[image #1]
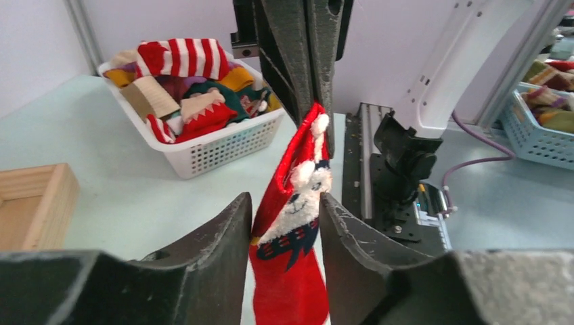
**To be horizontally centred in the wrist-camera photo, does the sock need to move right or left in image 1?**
right

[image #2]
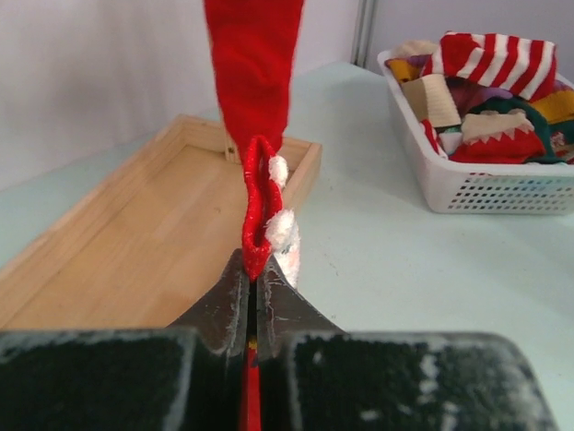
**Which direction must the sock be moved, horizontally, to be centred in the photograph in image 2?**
left

